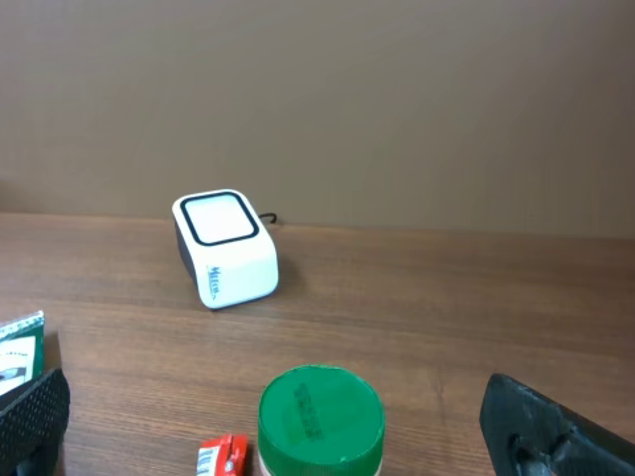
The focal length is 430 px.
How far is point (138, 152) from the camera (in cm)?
63.3
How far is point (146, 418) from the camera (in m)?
0.323
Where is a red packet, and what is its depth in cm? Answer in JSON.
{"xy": [221, 455], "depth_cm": 28.0}
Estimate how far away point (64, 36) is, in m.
0.571
